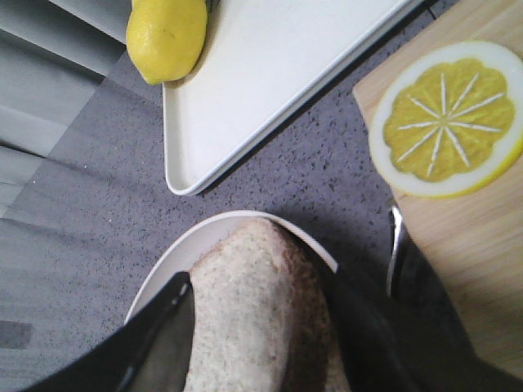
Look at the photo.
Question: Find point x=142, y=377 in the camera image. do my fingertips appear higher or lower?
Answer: Higher.

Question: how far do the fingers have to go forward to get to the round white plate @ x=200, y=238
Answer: Roughly 10.7 centimeters.

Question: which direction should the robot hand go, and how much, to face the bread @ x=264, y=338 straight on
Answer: 0.1 centimeters to the left, then 2.8 centimeters down.

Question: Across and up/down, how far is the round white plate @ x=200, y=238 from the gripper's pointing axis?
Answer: 3.7 centimeters to the left, then 3.8 centimeters down.

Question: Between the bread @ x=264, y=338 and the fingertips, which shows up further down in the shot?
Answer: The bread @ x=264, y=338.

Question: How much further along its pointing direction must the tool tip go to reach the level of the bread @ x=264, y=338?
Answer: Roughly 1.5 centimeters.

